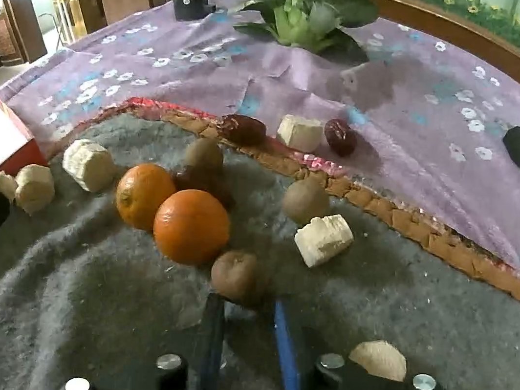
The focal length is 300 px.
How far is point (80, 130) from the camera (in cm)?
21.0
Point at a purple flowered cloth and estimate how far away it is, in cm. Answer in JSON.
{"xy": [431, 113], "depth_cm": 22.9}
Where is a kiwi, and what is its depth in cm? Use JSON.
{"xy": [304, 201], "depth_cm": 13.7}
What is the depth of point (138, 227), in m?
0.145
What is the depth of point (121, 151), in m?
0.191
